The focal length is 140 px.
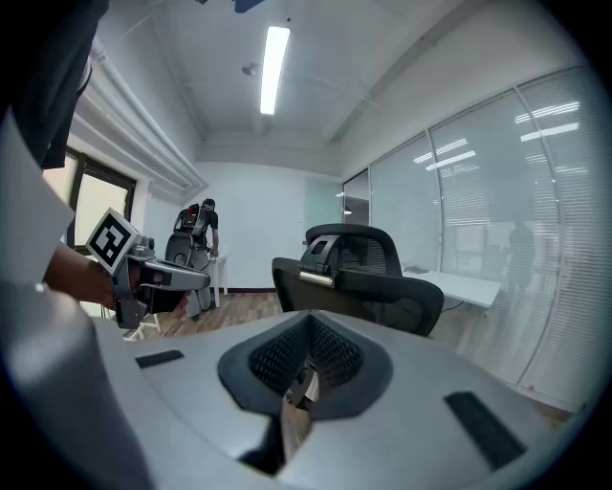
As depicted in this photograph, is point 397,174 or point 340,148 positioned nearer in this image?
point 397,174

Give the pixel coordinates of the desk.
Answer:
[464,284]

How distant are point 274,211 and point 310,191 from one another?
2.644 feet

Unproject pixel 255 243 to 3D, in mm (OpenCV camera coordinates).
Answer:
(-938, 28, 2539)

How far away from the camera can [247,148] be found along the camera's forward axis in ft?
7.865

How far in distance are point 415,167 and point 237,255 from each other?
115.32 inches

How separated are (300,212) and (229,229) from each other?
4.426 feet

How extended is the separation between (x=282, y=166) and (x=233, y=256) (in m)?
1.941

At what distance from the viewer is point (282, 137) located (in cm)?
256.0

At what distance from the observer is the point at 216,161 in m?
2.255

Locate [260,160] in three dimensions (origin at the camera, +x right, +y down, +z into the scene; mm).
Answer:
(-898, -1573, 2488)

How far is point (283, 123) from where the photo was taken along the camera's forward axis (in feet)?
7.459

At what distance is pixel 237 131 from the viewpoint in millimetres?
2313

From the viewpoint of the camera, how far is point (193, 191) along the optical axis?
7.130 feet

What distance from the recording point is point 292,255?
2.745 m

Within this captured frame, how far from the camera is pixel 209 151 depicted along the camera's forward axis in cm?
220.5

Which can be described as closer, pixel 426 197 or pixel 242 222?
pixel 426 197
